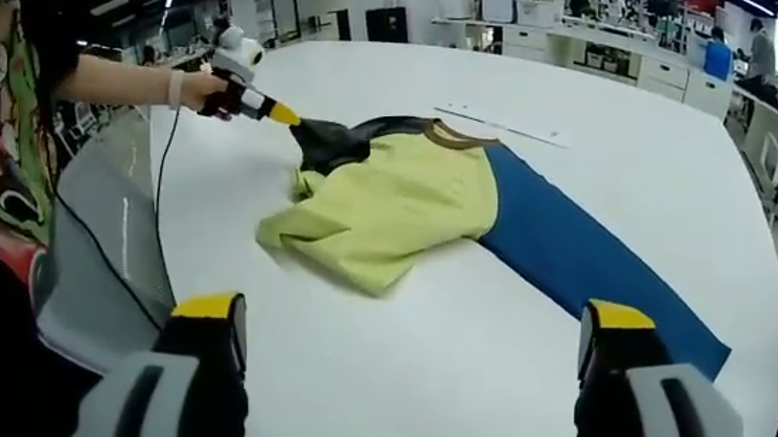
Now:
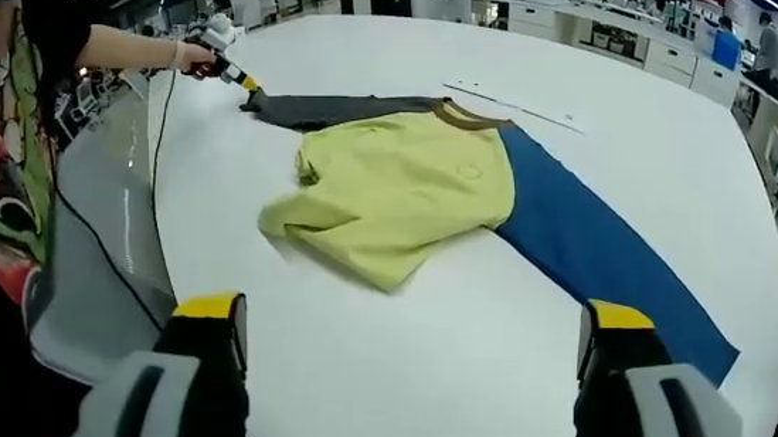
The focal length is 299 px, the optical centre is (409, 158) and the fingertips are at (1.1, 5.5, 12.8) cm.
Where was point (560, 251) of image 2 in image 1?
[542, 258]
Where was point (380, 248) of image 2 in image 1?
[369, 256]
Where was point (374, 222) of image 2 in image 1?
[364, 232]
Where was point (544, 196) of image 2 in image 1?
[527, 208]
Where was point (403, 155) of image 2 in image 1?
[393, 172]
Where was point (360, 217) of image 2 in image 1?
[351, 228]
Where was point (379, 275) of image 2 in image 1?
[368, 281]
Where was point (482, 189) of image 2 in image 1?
[467, 202]
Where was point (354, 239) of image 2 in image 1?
[345, 248]
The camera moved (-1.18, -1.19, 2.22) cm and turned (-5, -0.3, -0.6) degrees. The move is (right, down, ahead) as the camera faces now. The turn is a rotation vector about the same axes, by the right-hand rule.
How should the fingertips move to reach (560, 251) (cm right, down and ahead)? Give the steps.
In image 1: (542, 258)
Lens distortion: too large to triangulate
Depth ~ 25.7 cm
Right of the camera ~ 14.8 cm
Down from the camera ~ 9.1 cm
Offset = (right, down, depth) - fingertips = (14.8, 9.1, 25.7) - (1.1, 5.5, 12.8) = (13.7, 3.6, 12.9) cm
Would the fingertips close on that exact spot? no
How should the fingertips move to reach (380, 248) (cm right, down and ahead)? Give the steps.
In image 1: (369, 256)
Lens distortion: too large to triangulate
Depth ~ 25.8 cm
Right of the camera ~ -2.6 cm
Down from the camera ~ 8.0 cm
Offset = (right, down, depth) - fingertips = (-2.6, 8.0, 25.8) - (1.1, 5.5, 12.8) = (-3.7, 2.5, 13.0) cm
Would the fingertips close on that exact spot? no
